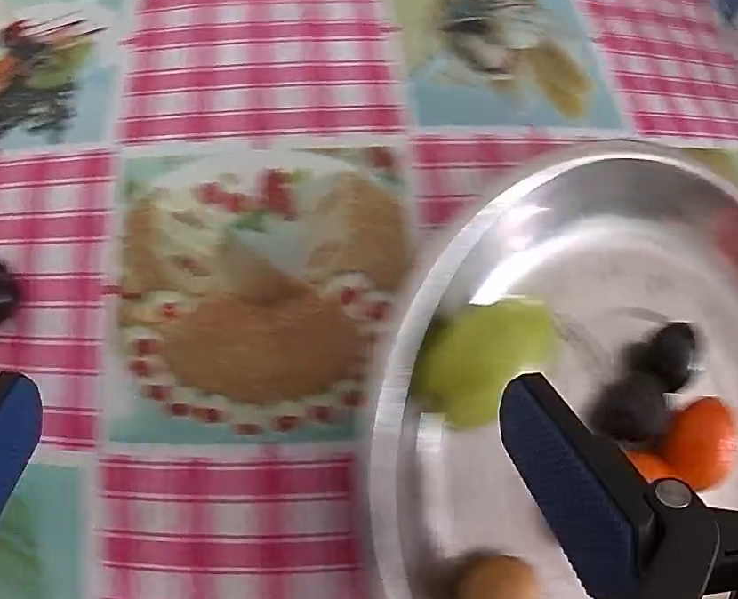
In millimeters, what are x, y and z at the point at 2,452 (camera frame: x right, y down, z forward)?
(-65, 31, 81)

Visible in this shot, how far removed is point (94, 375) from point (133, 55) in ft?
0.488

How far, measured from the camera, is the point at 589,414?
20.2 centimetres

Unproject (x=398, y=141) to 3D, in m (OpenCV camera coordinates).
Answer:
(0.014, -0.065, 0.222)

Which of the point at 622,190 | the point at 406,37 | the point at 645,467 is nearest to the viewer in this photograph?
the point at 645,467

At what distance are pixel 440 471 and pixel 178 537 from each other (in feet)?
0.306

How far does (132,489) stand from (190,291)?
0.076 metres

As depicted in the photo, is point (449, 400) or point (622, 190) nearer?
point (449, 400)

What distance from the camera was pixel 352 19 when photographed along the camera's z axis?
0.780 ft

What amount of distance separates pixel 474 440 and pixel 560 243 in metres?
0.085

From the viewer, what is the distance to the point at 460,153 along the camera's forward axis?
0.224 meters

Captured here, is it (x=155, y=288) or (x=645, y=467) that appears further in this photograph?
(x=155, y=288)

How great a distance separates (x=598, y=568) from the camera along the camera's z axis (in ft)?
0.248

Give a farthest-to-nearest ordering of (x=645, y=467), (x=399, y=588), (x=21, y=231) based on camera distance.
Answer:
1. (x=21, y=231)
2. (x=645, y=467)
3. (x=399, y=588)

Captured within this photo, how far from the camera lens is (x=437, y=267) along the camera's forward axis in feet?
0.572

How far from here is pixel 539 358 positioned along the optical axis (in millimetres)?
172

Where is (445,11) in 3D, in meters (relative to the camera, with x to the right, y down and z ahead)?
(0.044, -0.143, 0.247)

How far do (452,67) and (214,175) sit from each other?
0.401ft

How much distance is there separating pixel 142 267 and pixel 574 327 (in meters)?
0.171

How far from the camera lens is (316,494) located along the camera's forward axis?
0.180 m

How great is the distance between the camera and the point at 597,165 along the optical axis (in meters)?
0.197

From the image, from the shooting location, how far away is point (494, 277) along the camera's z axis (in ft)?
0.665

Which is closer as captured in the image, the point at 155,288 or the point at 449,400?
the point at 449,400
